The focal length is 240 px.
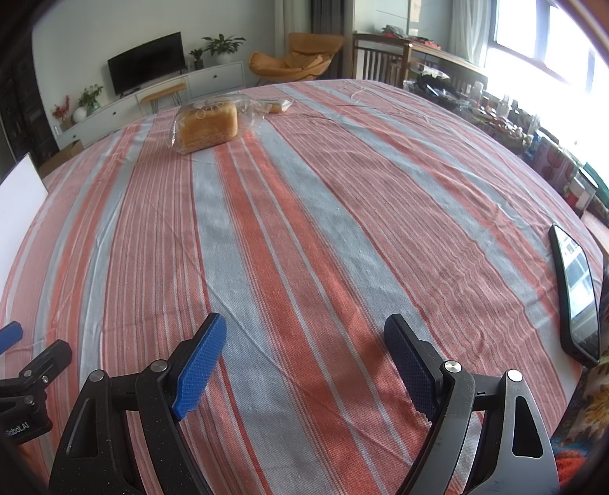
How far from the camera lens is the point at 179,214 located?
18.0 cm

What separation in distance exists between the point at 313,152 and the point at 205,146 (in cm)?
13.0

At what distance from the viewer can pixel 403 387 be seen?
98 mm

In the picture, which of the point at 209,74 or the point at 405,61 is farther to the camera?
the point at 209,74

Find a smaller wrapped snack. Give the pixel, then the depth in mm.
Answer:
(277, 107), 318 mm

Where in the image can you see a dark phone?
(576, 292)

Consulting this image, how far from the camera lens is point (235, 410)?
0.092 meters

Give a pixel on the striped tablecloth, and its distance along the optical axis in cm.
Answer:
(306, 230), 16.6 cm

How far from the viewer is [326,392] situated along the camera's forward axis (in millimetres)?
99

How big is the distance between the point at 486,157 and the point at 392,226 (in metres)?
0.265

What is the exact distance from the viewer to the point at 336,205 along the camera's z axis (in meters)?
0.183

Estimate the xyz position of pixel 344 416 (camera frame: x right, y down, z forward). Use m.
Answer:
(0.019, 0.079, 0.091)

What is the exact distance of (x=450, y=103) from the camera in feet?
1.819

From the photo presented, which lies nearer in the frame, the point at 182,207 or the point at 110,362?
the point at 110,362

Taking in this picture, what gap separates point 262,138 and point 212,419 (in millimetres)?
280

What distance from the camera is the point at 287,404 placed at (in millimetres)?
95

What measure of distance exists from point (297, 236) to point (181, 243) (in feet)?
0.282

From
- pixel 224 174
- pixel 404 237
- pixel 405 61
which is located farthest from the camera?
pixel 405 61

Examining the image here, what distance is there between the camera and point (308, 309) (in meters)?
0.128

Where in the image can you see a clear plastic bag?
(207,123)

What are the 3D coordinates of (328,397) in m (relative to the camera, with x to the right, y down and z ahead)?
(0.011, 0.071, 0.097)
